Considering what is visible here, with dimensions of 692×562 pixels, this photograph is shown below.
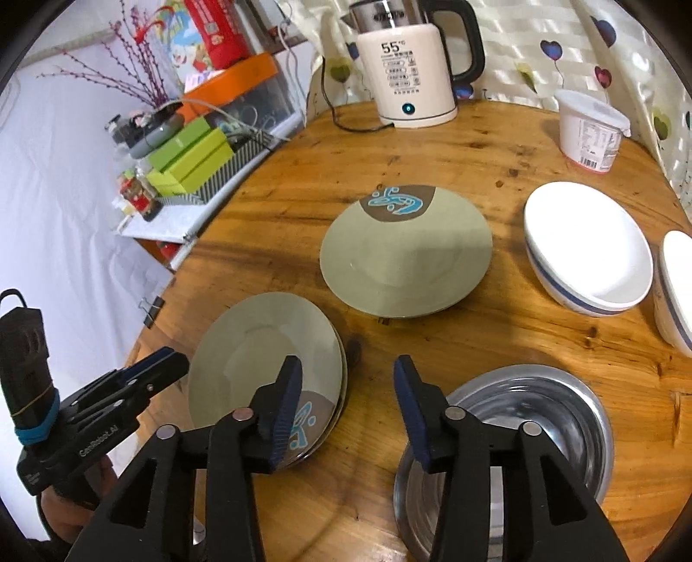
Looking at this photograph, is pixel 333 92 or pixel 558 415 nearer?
pixel 558 415

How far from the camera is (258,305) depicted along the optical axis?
0.230 metres

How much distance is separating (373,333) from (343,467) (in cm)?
10.3

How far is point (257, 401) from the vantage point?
0.276 ft

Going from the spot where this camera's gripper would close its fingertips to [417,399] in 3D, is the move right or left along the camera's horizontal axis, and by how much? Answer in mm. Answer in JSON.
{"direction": "right", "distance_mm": 23}

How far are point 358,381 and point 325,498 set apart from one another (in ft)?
0.302

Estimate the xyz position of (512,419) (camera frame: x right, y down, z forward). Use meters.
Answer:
(0.104, 0.079, 0.128)

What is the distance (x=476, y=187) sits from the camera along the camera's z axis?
0.251 meters

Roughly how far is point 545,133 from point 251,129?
617 mm

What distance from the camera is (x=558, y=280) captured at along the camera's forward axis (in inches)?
4.62

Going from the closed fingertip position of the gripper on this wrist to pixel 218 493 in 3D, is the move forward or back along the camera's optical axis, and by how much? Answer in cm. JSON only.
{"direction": "back", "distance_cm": 8.6}

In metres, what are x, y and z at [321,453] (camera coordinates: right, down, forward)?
(-0.017, 0.114, 0.165)

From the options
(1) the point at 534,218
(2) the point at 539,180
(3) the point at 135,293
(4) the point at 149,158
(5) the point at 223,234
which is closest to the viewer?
(1) the point at 534,218

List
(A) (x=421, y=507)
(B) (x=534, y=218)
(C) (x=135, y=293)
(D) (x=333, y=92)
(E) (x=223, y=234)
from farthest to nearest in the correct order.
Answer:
(C) (x=135, y=293) > (D) (x=333, y=92) > (E) (x=223, y=234) > (B) (x=534, y=218) > (A) (x=421, y=507)

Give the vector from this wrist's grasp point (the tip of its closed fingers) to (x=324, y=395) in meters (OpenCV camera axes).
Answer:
(-0.015, 0.031, 0.039)

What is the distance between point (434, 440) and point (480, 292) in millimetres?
155

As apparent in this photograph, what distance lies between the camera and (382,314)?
7.38 inches

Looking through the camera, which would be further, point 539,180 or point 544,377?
point 539,180

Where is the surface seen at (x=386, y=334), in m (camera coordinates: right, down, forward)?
(0.031, 0.031, 0.200)

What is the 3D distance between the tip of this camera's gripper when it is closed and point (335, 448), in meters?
0.081

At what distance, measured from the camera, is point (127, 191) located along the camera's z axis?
48.7 cm

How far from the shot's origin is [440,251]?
0.213m

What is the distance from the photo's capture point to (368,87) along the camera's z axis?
0.471 meters

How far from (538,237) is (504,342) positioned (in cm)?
7.7

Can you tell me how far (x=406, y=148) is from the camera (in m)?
0.332

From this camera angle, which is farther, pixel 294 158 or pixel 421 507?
pixel 294 158

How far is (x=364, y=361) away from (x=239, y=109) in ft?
2.108
